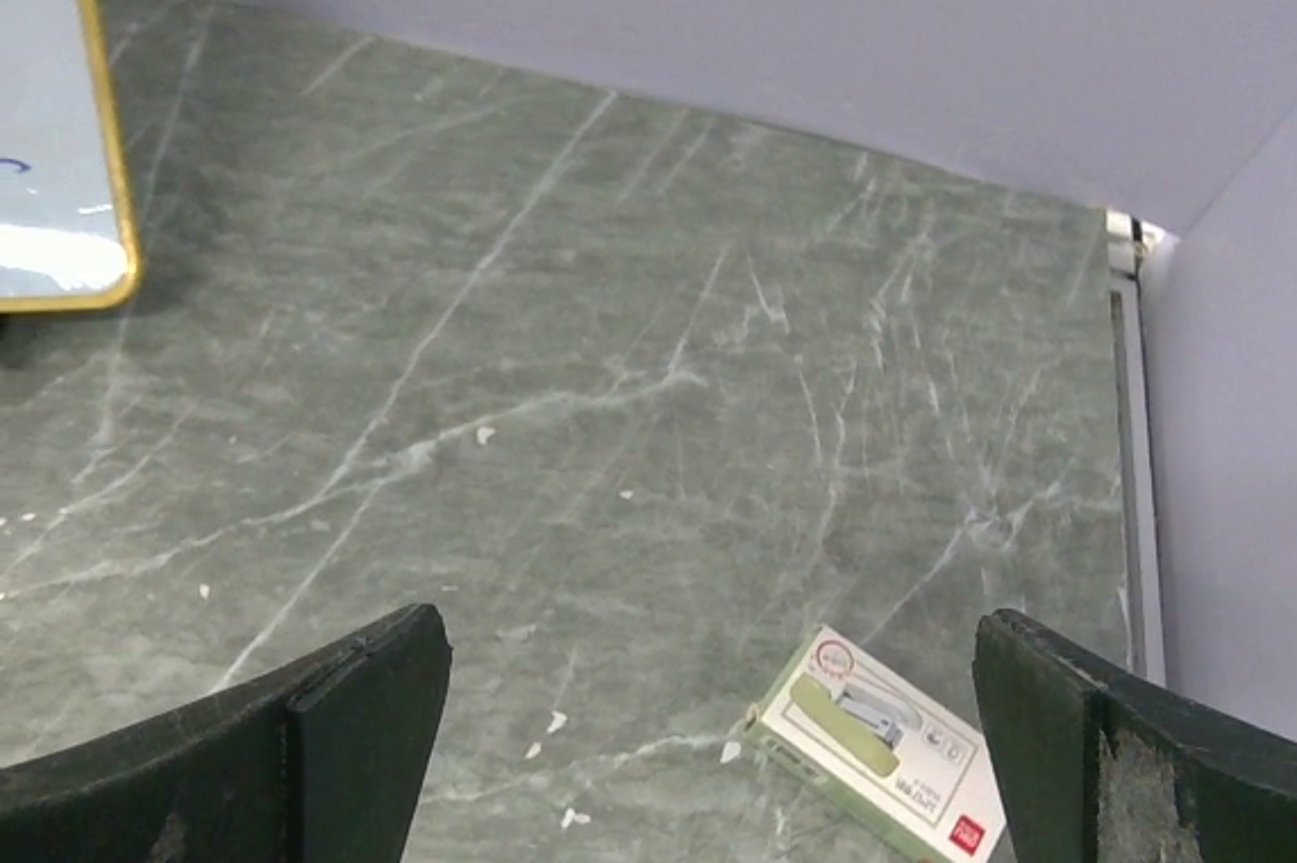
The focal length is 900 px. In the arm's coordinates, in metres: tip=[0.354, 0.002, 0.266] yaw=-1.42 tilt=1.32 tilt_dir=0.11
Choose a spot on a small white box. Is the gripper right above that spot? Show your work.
Small white box: at (841, 721)
Where the gripper would land: (643, 809)
Offset right in the image ≈ 0.079 m
Offset up in the image ≈ 0.033 m
Image right, in the arm's axes = (cos(yaw), sin(yaw)) = (cos(-1.42), sin(-1.42)) = (0.150, -0.989)
Image up, in the arm's axes = (-sin(yaw), cos(yaw)) = (0.989, 0.150)
Move = offset right × image right + offset up × image up = 0.079 × (0.150, -0.989) + 0.033 × (0.989, 0.150) = (0.044, -0.073) m
Goal = tip + move = (0.354, 0.002) + (0.044, -0.073) = (0.398, -0.071) m
Distance to move = √(0.044² + (-0.073)²) = 0.085 m
Lined up (within 0.02 m)? 0.085 ≥ 0.02, so no
